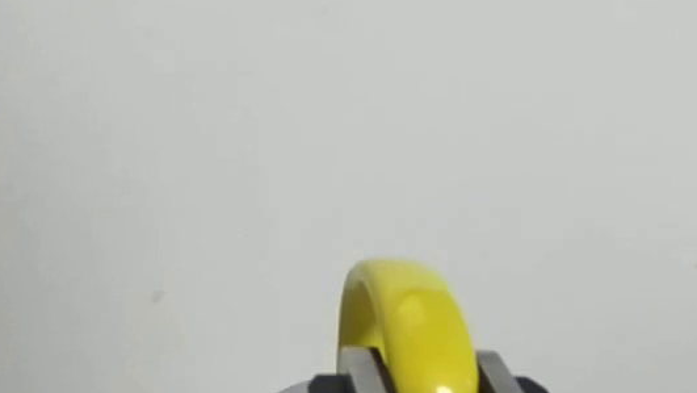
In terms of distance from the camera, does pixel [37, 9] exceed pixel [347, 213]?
no
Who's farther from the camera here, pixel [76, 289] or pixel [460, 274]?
pixel [460, 274]
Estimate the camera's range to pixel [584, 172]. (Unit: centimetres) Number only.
32.9
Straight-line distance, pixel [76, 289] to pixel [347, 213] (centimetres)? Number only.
9.1
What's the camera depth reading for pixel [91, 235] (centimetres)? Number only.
26.7
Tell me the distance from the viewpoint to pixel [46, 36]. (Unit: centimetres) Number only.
25.1
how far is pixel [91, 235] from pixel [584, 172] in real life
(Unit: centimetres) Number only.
17.2
